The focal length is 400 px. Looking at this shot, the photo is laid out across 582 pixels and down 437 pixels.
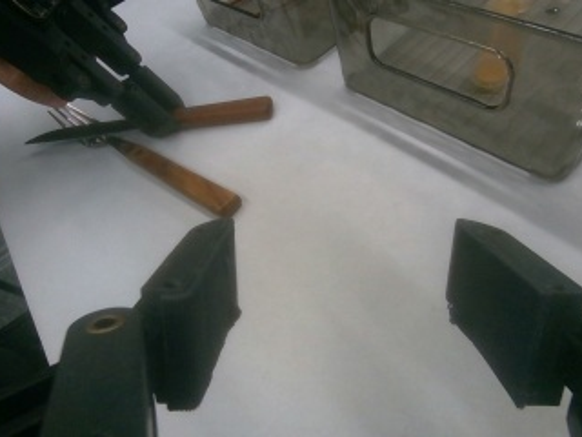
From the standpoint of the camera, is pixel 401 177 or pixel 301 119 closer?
pixel 401 177

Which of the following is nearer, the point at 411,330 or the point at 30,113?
the point at 411,330

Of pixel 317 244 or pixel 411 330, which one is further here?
pixel 317 244

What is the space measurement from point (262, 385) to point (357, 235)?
84mm

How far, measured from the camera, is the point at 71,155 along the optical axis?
307 millimetres

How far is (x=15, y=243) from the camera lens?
0.879 ft

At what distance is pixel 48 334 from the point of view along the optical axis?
8.56 inches

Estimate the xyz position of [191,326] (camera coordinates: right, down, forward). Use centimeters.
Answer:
(-1.7, 1.9, 7.0)

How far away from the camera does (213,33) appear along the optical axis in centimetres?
36.1

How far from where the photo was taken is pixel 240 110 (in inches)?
10.61

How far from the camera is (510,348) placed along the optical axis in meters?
0.076

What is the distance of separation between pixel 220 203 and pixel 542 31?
16.8 cm

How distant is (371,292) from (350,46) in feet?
0.479

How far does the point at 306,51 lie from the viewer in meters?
0.285

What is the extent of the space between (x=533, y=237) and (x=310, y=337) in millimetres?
112

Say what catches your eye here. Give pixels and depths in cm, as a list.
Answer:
- table [331,188]: 22.3 cm
- fork [180,181]: 24.4 cm
- bin wall [468,101]: 19.1 cm
- dark blade [71,133]: 31.0 cm

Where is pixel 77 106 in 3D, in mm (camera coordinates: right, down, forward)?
(-183, -96, 345)

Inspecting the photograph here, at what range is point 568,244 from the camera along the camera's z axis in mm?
170
